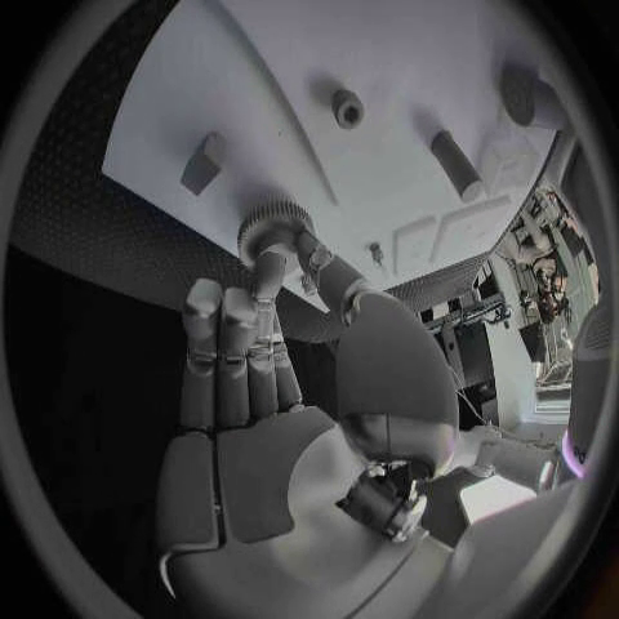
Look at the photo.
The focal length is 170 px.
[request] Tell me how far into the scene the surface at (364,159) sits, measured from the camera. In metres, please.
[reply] 0.089 metres
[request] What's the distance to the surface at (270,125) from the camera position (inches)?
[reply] 2.9 inches
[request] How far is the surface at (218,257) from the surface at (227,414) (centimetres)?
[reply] 13.6 centimetres
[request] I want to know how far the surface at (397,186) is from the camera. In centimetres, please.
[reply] 10.7 centimetres
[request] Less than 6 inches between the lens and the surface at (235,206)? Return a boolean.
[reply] true
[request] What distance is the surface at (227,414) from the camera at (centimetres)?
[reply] 8.0 centimetres
